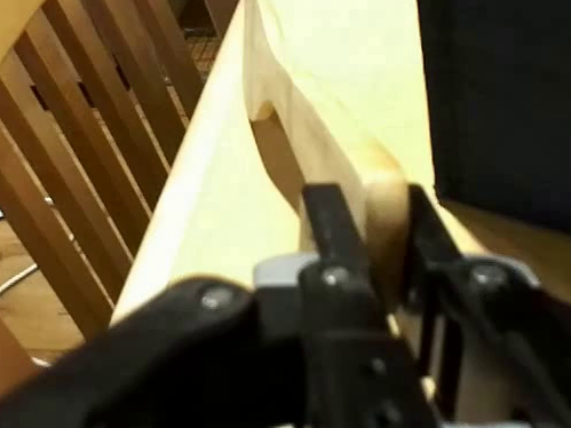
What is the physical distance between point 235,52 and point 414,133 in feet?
0.449

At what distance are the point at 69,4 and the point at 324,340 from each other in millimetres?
451

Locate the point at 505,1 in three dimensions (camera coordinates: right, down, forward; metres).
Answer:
(0.071, -0.069, 0.276)

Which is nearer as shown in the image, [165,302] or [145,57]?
[165,302]

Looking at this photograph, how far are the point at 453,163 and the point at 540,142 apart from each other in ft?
0.134

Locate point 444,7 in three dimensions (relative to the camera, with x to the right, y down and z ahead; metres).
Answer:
(0.054, -0.071, 0.290)

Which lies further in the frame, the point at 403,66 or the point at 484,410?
the point at 403,66

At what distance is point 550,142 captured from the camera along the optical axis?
0.309 m

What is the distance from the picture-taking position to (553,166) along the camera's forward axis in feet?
1.036

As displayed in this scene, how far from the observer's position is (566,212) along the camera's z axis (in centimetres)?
32.8

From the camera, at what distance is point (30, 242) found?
0.442 metres

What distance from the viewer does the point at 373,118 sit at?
1.347ft

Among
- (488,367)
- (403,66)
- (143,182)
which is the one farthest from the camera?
(143,182)

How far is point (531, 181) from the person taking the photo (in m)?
0.327

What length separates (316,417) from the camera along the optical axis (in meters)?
0.096

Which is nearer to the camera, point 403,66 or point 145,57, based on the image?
point 403,66

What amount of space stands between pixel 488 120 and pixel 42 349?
130.2 centimetres

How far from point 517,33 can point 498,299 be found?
179 mm

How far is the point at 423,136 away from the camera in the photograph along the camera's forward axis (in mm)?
393

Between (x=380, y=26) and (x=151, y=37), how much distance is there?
0.682ft

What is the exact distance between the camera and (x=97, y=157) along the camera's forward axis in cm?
51.9

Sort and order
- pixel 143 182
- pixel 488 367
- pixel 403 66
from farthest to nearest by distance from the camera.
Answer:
pixel 143 182 > pixel 403 66 > pixel 488 367

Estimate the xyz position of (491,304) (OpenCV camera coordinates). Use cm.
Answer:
(2.9, 1.3, 12.4)
